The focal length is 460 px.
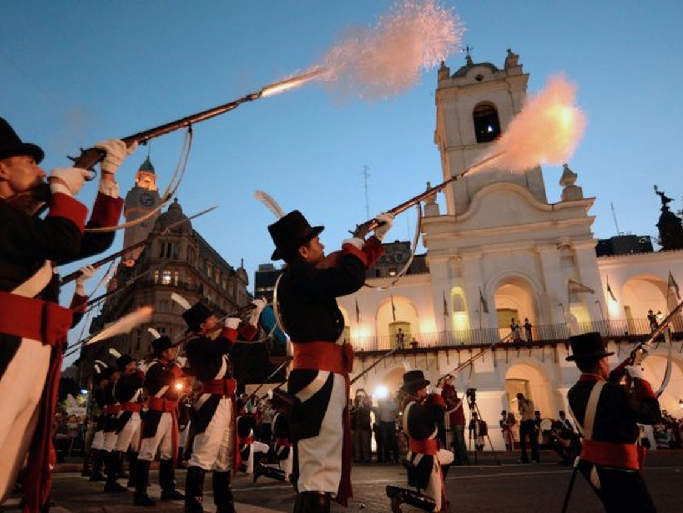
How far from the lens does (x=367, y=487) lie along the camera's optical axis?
29.5ft

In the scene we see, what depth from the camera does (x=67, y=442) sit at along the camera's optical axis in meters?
20.8

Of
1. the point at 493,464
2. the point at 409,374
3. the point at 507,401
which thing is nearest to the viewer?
the point at 409,374

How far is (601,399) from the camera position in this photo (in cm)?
464

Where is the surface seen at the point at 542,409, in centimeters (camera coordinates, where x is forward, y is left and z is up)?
(3149, -1327, -1012)

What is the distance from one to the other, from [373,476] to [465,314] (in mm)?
21176

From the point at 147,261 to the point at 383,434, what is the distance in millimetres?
43989

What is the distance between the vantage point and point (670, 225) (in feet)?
144

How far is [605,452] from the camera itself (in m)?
4.48

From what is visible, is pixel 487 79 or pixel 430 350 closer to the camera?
pixel 430 350

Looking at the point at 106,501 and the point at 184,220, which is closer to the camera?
the point at 184,220

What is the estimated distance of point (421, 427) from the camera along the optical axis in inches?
258

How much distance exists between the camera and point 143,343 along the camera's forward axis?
51015mm

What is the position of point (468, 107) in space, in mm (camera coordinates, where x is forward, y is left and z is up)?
(37347, -9999, 11759)

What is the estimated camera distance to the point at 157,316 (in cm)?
4959

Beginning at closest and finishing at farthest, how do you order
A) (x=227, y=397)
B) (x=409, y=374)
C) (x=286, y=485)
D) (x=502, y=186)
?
(x=227, y=397), (x=409, y=374), (x=286, y=485), (x=502, y=186)

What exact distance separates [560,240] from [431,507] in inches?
1144

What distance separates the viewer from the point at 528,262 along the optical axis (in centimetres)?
3191

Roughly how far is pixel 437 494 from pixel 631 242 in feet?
166

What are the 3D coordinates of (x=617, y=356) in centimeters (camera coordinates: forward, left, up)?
(2781, -1595, -580)

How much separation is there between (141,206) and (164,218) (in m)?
24.7

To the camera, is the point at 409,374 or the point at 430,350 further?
the point at 430,350

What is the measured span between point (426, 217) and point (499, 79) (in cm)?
1352
